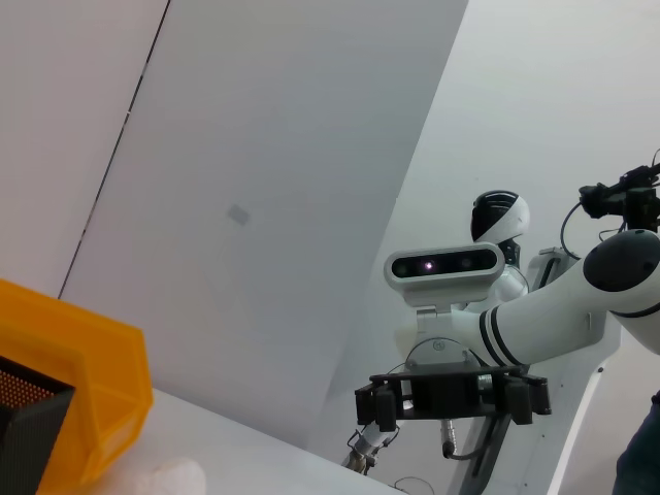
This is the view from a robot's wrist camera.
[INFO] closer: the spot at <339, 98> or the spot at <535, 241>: The spot at <339, 98>.
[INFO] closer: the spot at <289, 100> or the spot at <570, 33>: The spot at <289, 100>.
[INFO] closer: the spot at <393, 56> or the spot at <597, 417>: The spot at <393, 56>.
